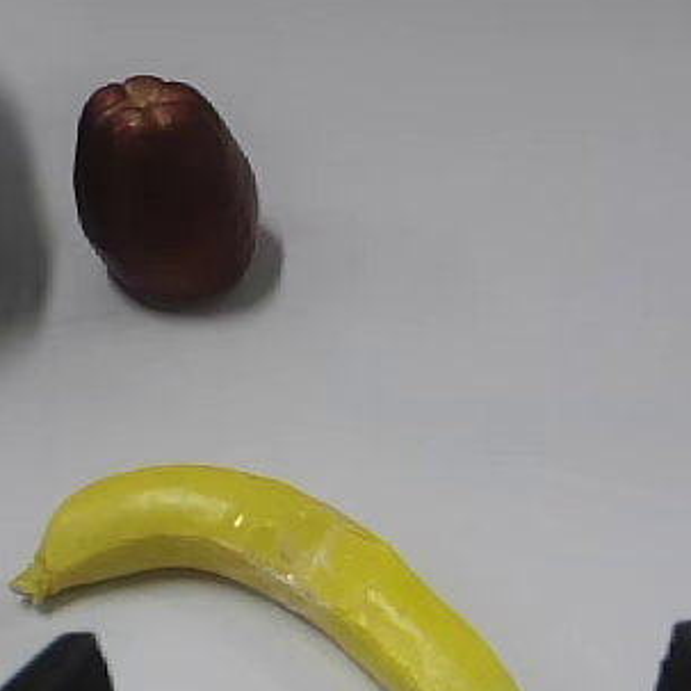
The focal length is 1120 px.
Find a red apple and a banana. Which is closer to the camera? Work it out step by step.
Red apple: pixel (163, 176), depth ~ 40.3 cm
Banana: pixel (249, 530), depth ~ 35.4 cm
Depths: 35.4 < 40.3
Answer: banana
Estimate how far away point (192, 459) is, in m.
0.407
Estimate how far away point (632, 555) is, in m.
0.389
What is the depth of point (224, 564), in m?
0.359
